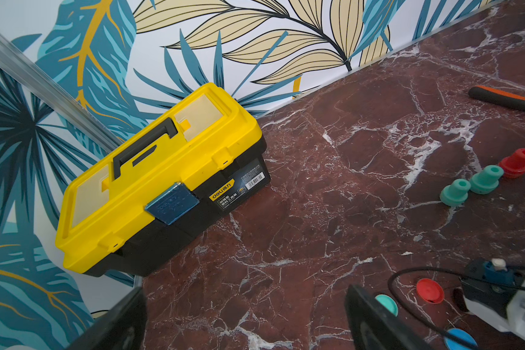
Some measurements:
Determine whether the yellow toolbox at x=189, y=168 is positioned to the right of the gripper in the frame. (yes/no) No
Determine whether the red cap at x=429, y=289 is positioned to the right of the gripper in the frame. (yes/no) Yes
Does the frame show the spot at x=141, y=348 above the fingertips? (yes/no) No
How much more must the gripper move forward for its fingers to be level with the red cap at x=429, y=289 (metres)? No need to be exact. 0.11
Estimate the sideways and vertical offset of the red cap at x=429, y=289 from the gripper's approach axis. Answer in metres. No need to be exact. right: 0.23, down: 0.15
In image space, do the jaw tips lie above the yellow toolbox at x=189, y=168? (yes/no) No
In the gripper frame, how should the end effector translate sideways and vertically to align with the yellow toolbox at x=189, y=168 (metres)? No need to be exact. left: 0.09, down: 0.04
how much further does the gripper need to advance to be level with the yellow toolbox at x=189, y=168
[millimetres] 220
